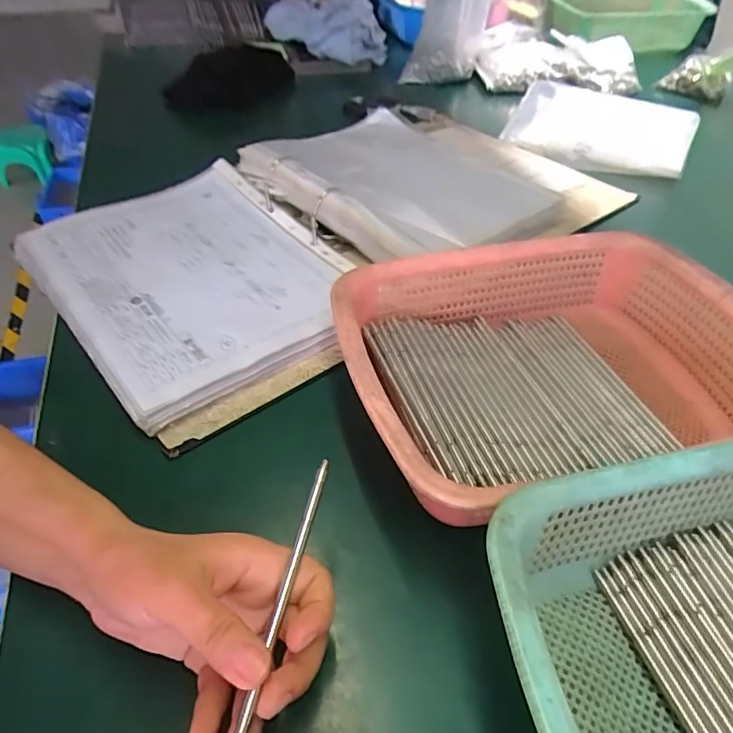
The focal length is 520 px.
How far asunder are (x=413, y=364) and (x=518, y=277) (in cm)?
14.0

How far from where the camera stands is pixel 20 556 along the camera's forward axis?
265mm

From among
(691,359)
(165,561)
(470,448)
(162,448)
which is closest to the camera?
(165,561)

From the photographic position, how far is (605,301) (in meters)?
0.468

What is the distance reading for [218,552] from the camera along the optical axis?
0.794ft

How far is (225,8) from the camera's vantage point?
94.8cm

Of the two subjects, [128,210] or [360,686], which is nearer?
[360,686]

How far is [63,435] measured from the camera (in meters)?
0.352

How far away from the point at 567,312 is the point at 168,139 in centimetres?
64.2

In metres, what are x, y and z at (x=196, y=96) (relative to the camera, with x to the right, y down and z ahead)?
(-0.250, -0.397, 0.783)

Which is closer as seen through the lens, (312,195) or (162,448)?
(162,448)

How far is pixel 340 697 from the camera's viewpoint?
10.21 inches

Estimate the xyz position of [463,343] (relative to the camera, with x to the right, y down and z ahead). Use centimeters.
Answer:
(7.5, -1.8, 40.3)

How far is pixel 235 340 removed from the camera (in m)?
0.412

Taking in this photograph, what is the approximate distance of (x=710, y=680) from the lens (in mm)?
255

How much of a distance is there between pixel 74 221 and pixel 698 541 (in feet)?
1.843

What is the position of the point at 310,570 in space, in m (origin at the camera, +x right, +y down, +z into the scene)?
(-0.027, 0.099, 0.249)

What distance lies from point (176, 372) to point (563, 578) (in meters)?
0.294

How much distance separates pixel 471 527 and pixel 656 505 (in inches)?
4.11

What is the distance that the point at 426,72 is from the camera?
2.810ft

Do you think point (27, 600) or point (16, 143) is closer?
point (27, 600)

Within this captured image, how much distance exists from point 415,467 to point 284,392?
0.527ft

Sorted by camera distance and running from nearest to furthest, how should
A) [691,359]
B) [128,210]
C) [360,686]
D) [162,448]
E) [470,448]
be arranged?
[360,686] < [470,448] < [162,448] < [691,359] < [128,210]
